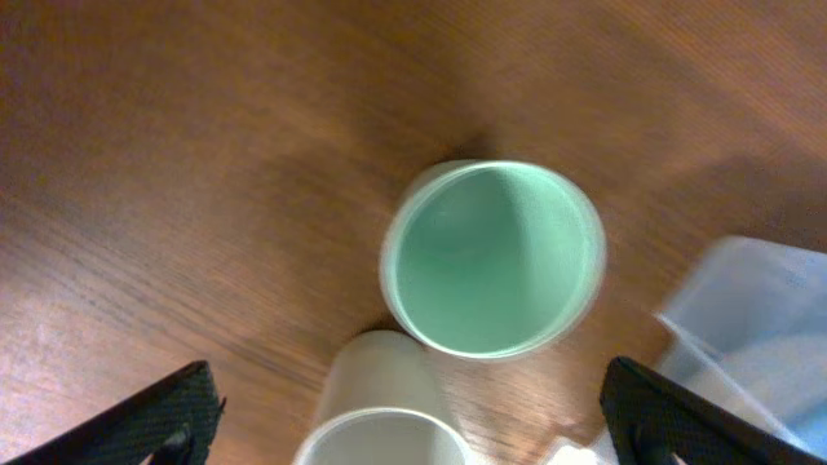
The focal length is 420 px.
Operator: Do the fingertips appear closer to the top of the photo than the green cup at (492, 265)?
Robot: no
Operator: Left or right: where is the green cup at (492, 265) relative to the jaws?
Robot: right
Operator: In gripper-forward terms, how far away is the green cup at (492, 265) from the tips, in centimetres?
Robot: 12.4
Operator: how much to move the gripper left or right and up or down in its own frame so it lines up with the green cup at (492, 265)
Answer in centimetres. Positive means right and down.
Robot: (4.2, 4.2)
